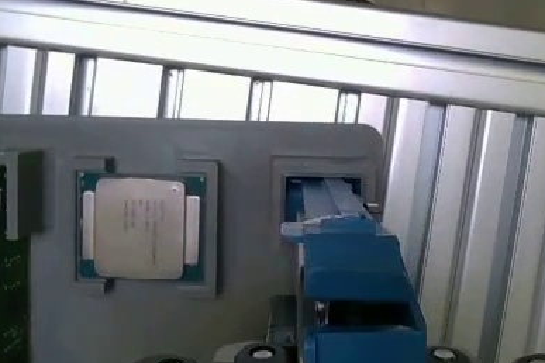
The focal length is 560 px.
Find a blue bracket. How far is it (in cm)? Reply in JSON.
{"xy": [364, 339], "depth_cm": 10.5}
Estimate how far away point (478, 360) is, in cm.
25.8
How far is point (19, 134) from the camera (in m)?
0.241
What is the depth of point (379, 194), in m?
0.252
